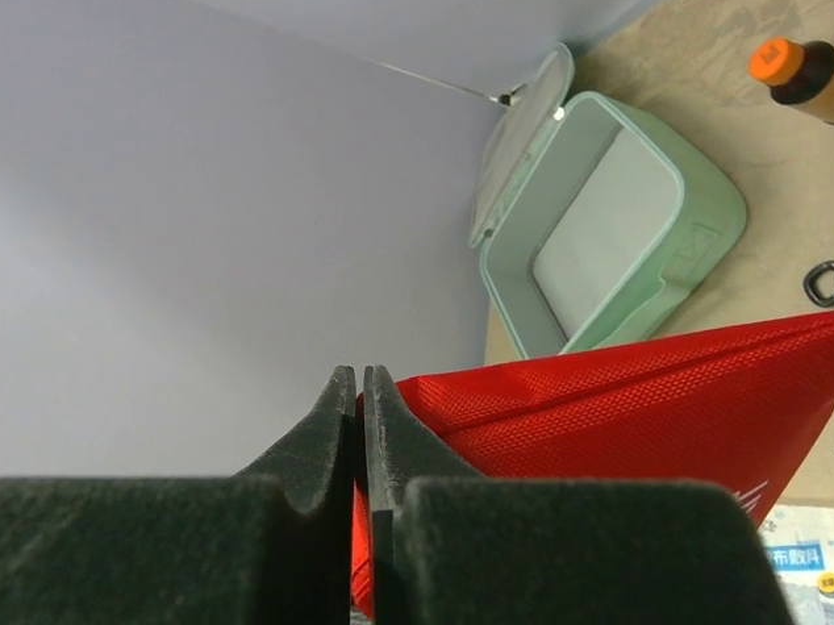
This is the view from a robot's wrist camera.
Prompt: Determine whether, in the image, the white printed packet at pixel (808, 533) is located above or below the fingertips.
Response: below

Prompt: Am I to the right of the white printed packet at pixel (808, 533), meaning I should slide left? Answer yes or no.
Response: no

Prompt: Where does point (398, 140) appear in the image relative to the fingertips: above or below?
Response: above

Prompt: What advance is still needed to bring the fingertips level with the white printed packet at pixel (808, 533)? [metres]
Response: 0.050 m

